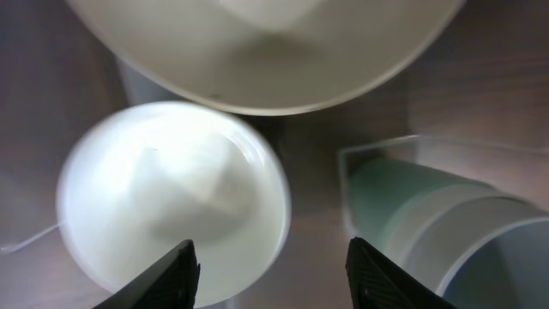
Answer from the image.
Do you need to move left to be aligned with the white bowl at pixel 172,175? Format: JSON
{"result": true}
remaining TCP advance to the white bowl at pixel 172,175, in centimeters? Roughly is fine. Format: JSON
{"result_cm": 10}
